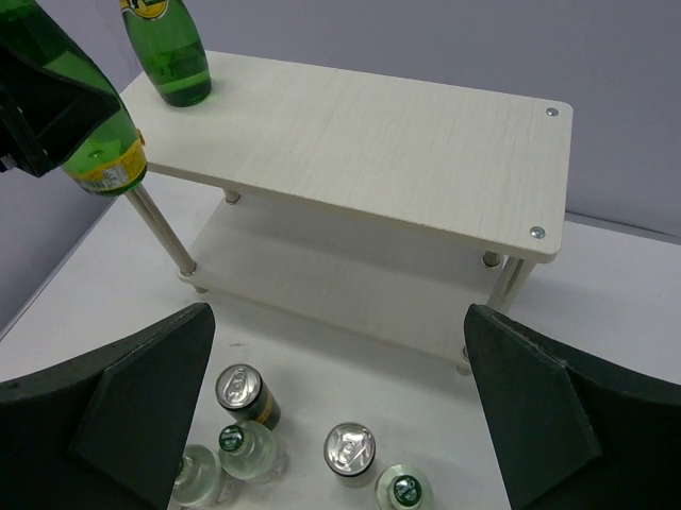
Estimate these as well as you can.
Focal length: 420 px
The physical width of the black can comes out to 5.1 centimetres.
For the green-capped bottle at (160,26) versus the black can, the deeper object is the black can.
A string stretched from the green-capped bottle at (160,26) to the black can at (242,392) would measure 39.4 centimetres.
